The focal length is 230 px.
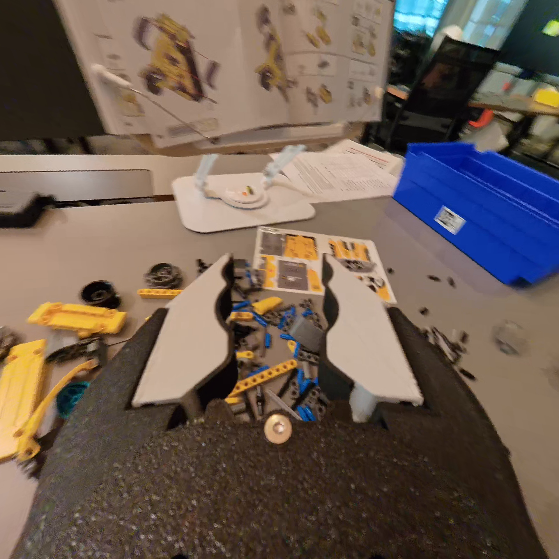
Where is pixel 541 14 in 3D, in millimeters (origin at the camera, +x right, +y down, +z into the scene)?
(4271, -4313, 3816)

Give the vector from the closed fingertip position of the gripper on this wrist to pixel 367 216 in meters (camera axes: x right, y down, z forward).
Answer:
(0.169, -0.106, 0.297)

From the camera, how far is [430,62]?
1439 mm

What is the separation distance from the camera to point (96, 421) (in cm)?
5.7

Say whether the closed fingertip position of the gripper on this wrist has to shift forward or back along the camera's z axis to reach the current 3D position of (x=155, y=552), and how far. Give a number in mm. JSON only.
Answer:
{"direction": "back", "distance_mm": 116}

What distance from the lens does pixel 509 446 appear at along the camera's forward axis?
21.5cm

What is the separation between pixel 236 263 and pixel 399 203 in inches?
15.62

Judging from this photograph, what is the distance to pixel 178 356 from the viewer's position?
7.2 cm

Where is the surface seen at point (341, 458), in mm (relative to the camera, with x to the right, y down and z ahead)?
(12, 36, 47)

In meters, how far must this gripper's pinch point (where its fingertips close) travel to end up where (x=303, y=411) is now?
0.142

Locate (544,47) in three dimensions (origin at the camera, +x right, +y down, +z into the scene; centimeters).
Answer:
(437.6, -383.2, 388.0)

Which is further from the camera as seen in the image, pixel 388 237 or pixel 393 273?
pixel 388 237

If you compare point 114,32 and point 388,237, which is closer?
point 114,32

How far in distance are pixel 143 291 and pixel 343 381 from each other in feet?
0.842

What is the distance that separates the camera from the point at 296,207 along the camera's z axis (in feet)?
1.400

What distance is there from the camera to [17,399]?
17.8cm

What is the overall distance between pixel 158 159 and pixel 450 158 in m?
0.623

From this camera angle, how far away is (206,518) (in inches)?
1.57

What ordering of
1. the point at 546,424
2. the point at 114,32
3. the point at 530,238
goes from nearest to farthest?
the point at 114,32 → the point at 546,424 → the point at 530,238

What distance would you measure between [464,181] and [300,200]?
266 millimetres

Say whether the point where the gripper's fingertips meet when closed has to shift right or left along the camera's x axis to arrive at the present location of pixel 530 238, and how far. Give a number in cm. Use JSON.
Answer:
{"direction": "right", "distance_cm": 34.6}

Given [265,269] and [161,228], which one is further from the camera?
[161,228]

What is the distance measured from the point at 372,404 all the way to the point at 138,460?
0.181ft

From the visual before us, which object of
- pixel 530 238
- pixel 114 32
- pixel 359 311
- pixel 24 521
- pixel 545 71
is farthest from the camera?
pixel 545 71

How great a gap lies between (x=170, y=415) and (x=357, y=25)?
41.5 centimetres

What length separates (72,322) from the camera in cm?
21.8

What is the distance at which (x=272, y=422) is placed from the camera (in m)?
0.054
